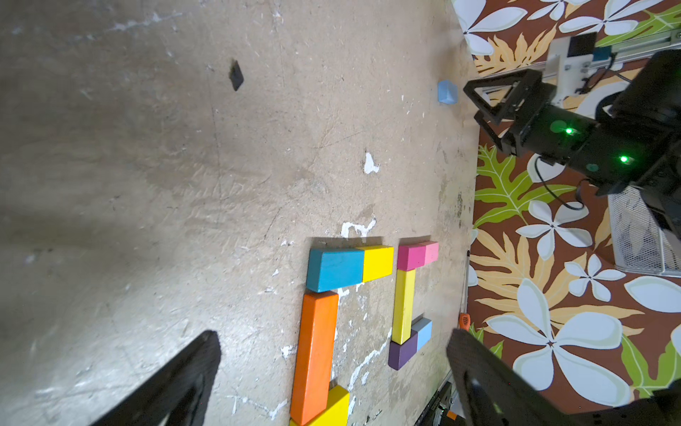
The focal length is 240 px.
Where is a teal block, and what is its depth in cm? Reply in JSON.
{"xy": [334, 267], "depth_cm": 19.6}
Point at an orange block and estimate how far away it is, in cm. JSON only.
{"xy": [320, 304], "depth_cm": 18.7}
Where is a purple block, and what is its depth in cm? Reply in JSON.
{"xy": [400, 352], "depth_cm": 30.8}
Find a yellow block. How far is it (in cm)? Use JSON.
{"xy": [405, 277], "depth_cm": 31.1}
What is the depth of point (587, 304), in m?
0.561
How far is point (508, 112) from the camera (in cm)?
30.4
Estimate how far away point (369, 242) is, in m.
0.262
